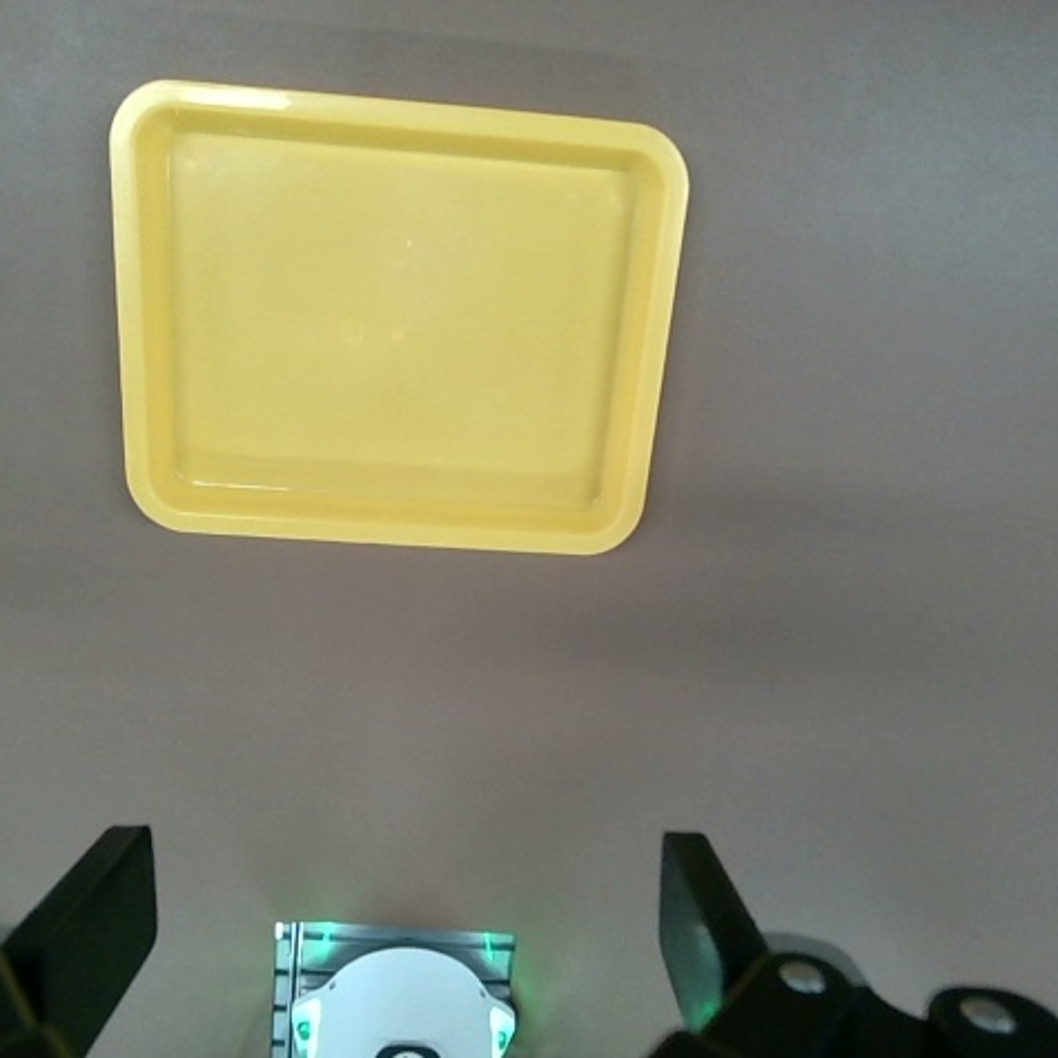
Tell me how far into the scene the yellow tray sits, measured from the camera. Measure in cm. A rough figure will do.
54
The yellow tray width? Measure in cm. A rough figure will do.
33
